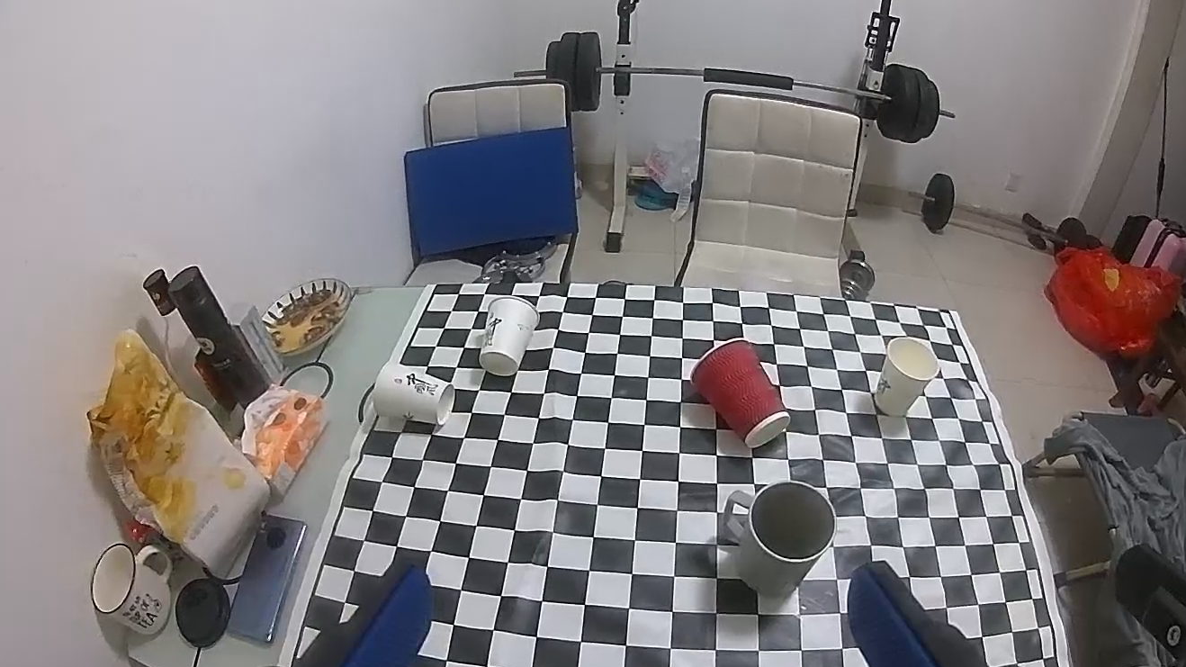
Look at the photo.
Operator: Which is nearer to us in this shot, the dark bottle at x=206, y=330 or the bowl at x=307, y=314?
Robot: The dark bottle.
Operator: I'm about to grab the red paper cup at x=739, y=391. How wide is it?
Robot: 7.6 centimetres.
Operator: Say which is more distant from the camera: the red paper cup at x=739, y=391 or the checkered table at x=597, y=663.
Robot: The red paper cup.
Operator: How do the cream paper cup at x=905, y=375 and the phone at x=274, y=580 compare, which is closer to the camera?
Robot: The phone.
Operator: How long would the red paper cup at x=739, y=391 be if I held it up to a ruler?
Robot: 12.7 centimetres.
